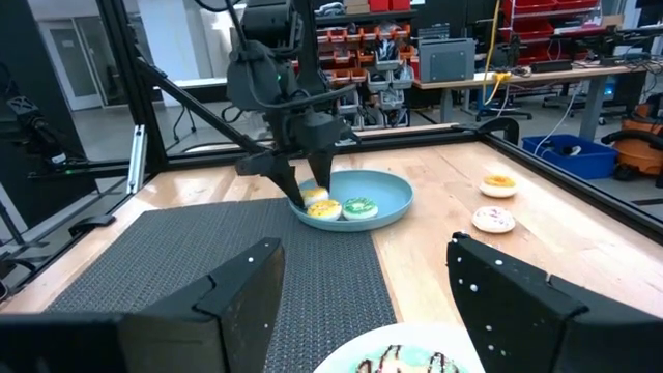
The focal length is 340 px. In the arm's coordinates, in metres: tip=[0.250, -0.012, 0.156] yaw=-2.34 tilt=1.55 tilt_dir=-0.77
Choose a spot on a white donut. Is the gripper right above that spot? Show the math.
White donut: pixel (493, 221)
Spot straight below the gripper: below the picture
Gap right in the picture: about 0.168 m
Gap up in the picture: about 0.269 m
Picture right, in the arm's axes = (cos(yaw), sin(yaw)) = (cos(-2.34), sin(-2.34)) = (-0.696, -0.718)
Picture up, in the arm's axes = (-sin(yaw), cos(yaw)) = (0.718, -0.696)
Move = gap right * picture right + gap up * picture up = 0.168 * (-0.696, -0.718) + 0.269 * (0.718, -0.696) = (0.076, -0.308) m
New position = tip + move = (0.250, -0.012) + (0.076, -0.308) = (0.326, -0.320) m
Length of the move = sqrt(0.076^2 + (-0.308)^2) = 0.317 m
Lined up (within 0.02 m)? 0.317 >= 0.02, so no
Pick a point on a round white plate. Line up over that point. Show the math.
Round white plate: pixel (442, 338)
Spot straight below the gripper: below the picture
Gap right in the picture: about 0.057 m
Gap up in the picture: about 0.095 m
Picture right, in the arm's axes = (cos(yaw), sin(yaw)) = (cos(-2.34), sin(-2.34)) = (-0.696, -0.718)
Picture up, in the arm's axes = (-sin(yaw), cos(yaw)) = (0.718, -0.696)
Move = gap right * picture right + gap up * picture up = 0.057 * (-0.696, -0.718) + 0.095 * (0.718, -0.696) = (0.029, -0.107) m
New position = tip + move = (0.250, -0.012) + (0.029, -0.107) = (0.279, -0.119) m
Length of the move = sqrt(0.029^2 + (-0.107)^2) = 0.111 m
Lined up before the move (within 0.02 m)? 0.111 >= 0.02, so no
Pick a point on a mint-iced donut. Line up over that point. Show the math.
Mint-iced donut: pixel (359, 207)
Spot straight below the gripper: below the picture
Gap right in the picture: about 0.009 m
Gap up in the picture: about 0.322 m
Picture right, in the arm's axes = (cos(yaw), sin(yaw)) = (cos(-2.34), sin(-2.34)) = (-0.696, -0.718)
Picture up, in the arm's axes = (-sin(yaw), cos(yaw)) = (0.718, -0.696)
Move = gap right * picture right + gap up * picture up = 0.009 * (-0.696, -0.718) + 0.322 * (0.718, -0.696) = (0.225, -0.231) m
New position = tip + move = (0.250, -0.012) + (0.225, -0.231) = (0.475, -0.243) m
Length of the move = sqrt(0.225^2 + (-0.231)^2) = 0.322 m
Lined up before the move (within 0.02 m)? 0.322 >= 0.02, so no
